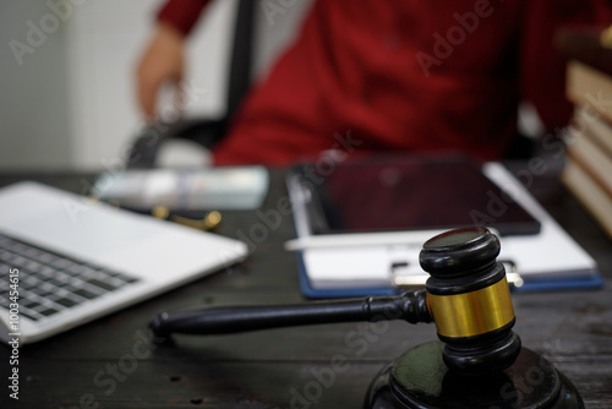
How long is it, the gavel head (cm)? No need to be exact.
8 cm.

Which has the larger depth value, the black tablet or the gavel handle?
The black tablet.

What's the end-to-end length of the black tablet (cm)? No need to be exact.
23 cm.

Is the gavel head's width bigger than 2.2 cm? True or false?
True.

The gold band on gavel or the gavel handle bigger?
The gavel handle.

